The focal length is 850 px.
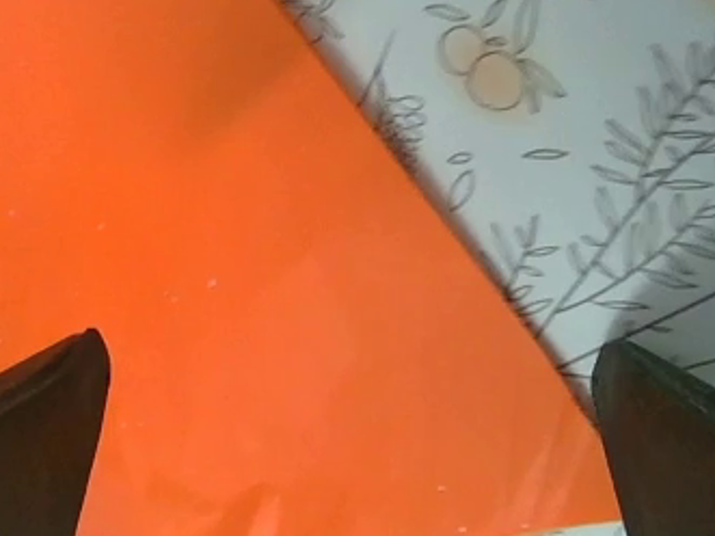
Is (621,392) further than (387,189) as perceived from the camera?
No

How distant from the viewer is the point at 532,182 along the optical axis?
0.464ft

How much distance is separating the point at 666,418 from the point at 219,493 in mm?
160

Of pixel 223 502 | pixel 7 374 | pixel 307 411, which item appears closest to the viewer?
pixel 7 374

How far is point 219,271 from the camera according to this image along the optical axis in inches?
7.78

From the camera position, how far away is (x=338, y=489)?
21.3 centimetres

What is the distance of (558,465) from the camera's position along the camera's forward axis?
0.170 metres

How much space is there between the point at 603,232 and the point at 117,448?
0.184 metres

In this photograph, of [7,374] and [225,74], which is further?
[225,74]

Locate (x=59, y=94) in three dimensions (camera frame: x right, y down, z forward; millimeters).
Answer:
(-70, -41, 199)

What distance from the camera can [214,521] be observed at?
256mm

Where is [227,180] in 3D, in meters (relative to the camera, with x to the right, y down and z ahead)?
(-0.028, -0.019, 0.182)

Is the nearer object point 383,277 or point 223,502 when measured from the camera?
point 383,277

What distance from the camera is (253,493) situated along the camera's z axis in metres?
0.236

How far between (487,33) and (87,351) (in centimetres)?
8.2

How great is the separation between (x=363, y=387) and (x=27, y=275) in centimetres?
11.7

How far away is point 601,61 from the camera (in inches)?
4.92

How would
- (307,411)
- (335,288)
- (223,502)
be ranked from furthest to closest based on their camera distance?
(223,502) → (307,411) → (335,288)

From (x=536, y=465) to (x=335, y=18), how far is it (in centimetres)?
9.6

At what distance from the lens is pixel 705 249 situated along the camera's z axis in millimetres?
130

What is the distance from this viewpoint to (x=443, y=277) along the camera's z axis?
0.162 meters

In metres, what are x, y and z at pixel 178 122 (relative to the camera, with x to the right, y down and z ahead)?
(-0.038, -0.031, 0.181)

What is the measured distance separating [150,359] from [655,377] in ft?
0.486
